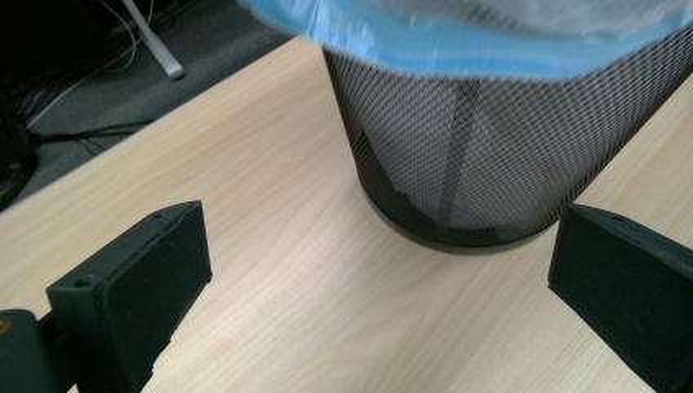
1. How far from the camera would you say the spot at pixel x=23, y=271 is in centimeters?
32.1
2. Let me know the depth of the spot at pixel x=540, y=172. Measure in centimeters.
18.9
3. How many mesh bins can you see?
There is one mesh bin.
4. From the camera, how far is the spot at pixel x=58, y=138 in centimeters?
139.4
5. Determine whether the bin at x=489, y=154 is positioned farther from the camera than the spot at pixel x=491, y=354. True or false?
False
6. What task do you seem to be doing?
Possibly something involving the bin, such as dropping rubbish in it.
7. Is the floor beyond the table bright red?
No, the floor beyond the table is dark grey.
